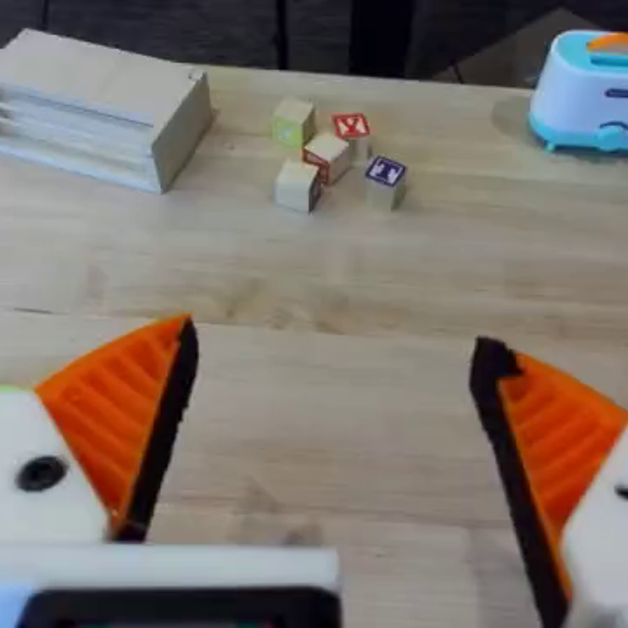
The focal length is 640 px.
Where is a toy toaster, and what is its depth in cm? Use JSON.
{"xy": [621, 81], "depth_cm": 53.4}
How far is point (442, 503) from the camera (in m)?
0.415
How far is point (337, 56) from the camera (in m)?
2.183
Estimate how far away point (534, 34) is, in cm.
206.5
